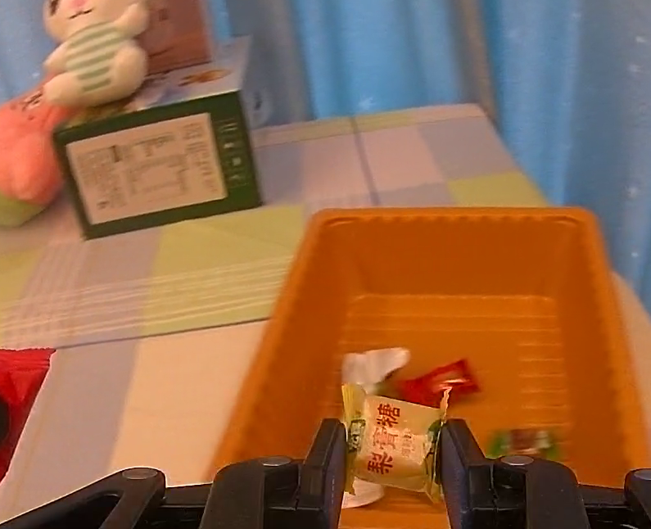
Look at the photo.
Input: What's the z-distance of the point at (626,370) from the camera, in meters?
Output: Maybe 0.298 meters.
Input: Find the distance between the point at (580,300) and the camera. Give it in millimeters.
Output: 390 millimeters, roughly.
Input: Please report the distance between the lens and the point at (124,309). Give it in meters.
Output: Depth: 0.526 meters.
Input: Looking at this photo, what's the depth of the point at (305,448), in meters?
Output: About 0.366 meters from the camera.
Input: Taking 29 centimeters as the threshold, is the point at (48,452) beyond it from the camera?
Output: yes
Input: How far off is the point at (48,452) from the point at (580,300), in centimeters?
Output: Somewhere around 39.0 centimeters.
